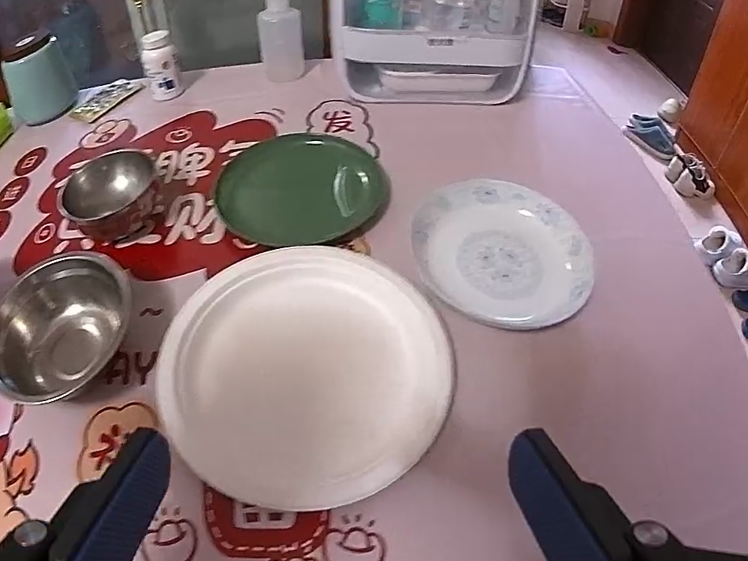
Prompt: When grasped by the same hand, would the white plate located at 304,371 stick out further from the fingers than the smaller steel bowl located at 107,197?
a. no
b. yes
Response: b.

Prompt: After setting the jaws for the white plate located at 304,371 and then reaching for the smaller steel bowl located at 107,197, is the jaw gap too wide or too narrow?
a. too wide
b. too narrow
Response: a.

